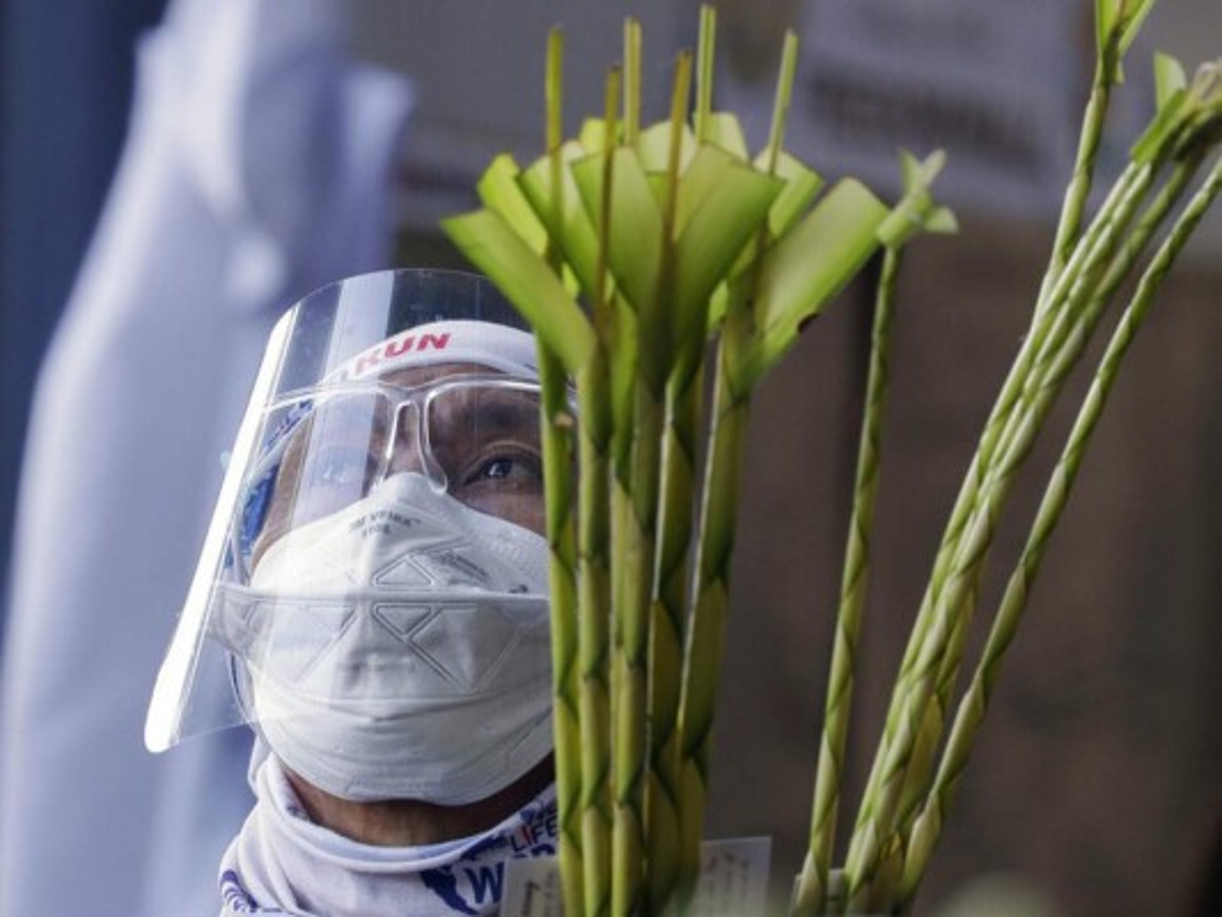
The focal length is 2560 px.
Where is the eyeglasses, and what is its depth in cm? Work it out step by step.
Position in the image: (395, 443)
Opposite edges: (253, 475), (537, 429)
Size in the image = √((537 - 253)² + (475 - 429)²) = 288 px
Physical size ≈ 13.2 cm
Distance from the camera = focal length × physical size / size in the image = 2560 × 13.2 / 288 = 117.3 cm
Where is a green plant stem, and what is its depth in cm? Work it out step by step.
Position in the image: (1037, 546)
Opposite edges: (899, 897), (1216, 168)
Size in the image = √((1216 - 899)² + (897 - 168)²) = 795 px
Physical size ≈ 32.1 cm
Distance from the camera = focal length × physical size / size in the image = 2560 × 32.1 / 795 = 103.4 cm
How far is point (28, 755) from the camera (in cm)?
145.2
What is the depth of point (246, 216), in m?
1.478
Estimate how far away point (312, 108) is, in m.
1.500
